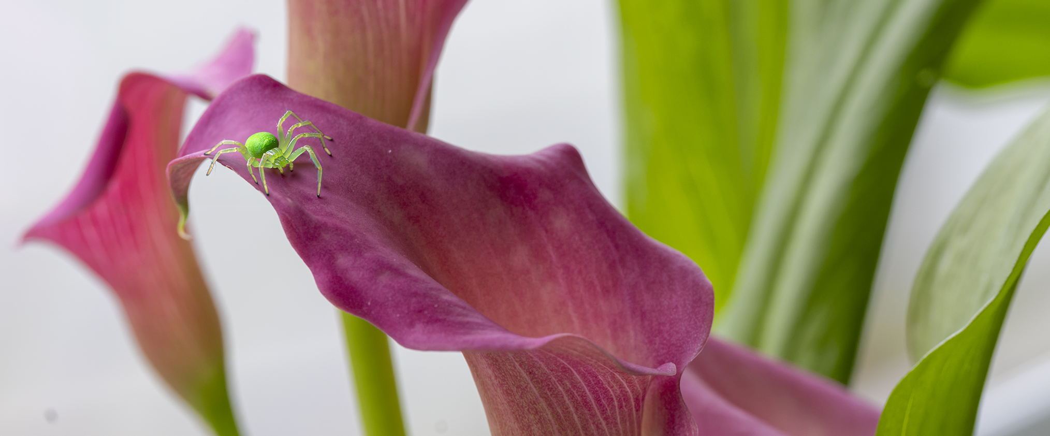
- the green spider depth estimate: 10.7 centimeters.
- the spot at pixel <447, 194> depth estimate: 11.6 centimeters.
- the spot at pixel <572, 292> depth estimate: 12.6 centimeters.
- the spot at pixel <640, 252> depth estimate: 12.7 centimeters.
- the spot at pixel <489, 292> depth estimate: 12.0 centimeters.
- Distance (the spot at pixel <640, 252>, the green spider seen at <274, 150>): 5.2 centimeters.
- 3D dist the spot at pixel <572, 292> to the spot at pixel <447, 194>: 2.4 centimeters.
